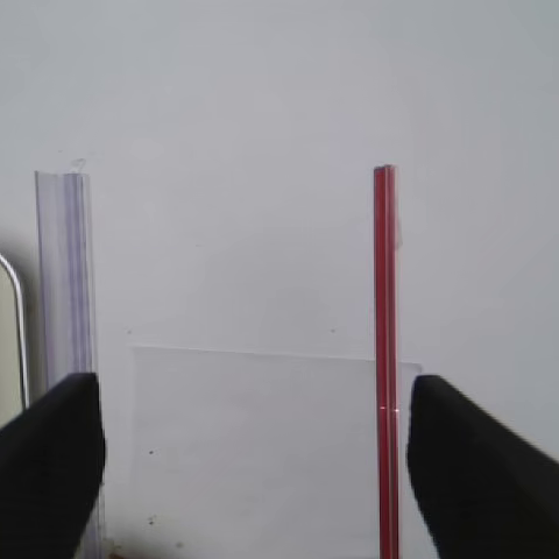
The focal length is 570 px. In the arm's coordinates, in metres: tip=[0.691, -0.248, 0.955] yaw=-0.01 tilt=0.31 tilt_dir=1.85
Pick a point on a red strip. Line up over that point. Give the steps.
Red strip: pixel (386, 348)
Spot straight below the gripper: (284, 295)
Error right in the picture ≈ 0.054 m
Error up in the picture ≈ -0.028 m
Picture right, in the arm's axes = (cos(yaw), sin(yaw)) = (cos(-0.01), sin(-0.01)) = (1.000, -0.010)
Picture up, in the arm's axes = (-sin(yaw), cos(yaw)) = (0.010, 1.000)
Move = error right × picture right + error up × picture up = 0.054 × (1.000, -0.010) + (-0.028) × (0.010, 1.000) = (0.054, -0.029) m
Goal = tip + move = (0.691, -0.248) + (0.054, -0.029) = (0.745, -0.277) m
Length of the move = √(0.054² + (-0.029)²) = 0.061 m
Lined up before moving (within 0.02 m)? 0.061 ≥ 0.02, so no
